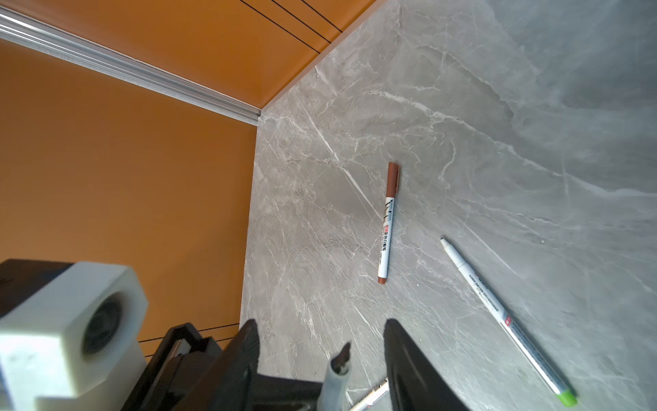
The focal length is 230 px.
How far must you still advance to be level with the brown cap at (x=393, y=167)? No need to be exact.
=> About 21 centimeters
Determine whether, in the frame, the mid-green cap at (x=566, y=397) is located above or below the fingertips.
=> Below
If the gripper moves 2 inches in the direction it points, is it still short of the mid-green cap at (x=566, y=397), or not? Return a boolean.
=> False
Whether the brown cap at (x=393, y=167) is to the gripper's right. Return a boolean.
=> True
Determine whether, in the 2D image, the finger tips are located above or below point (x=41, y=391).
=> Above
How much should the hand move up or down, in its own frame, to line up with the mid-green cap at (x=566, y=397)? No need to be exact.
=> Down: 9 centimeters
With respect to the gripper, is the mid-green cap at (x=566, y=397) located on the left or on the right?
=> Right
